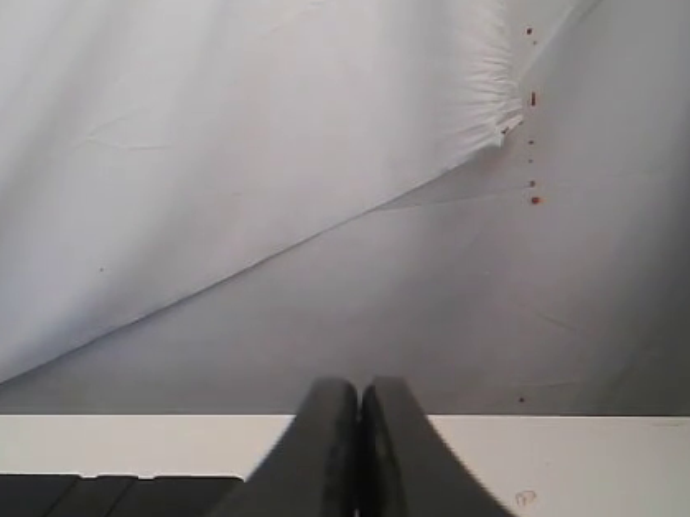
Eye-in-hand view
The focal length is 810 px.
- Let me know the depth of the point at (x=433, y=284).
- 959 millimeters
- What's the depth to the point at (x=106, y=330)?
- 1012 millimeters
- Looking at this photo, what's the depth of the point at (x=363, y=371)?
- 1008 millimeters
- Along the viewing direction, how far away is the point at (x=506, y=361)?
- 981 millimeters
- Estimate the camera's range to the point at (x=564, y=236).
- 925 millimeters
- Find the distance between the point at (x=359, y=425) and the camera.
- 102 millimeters
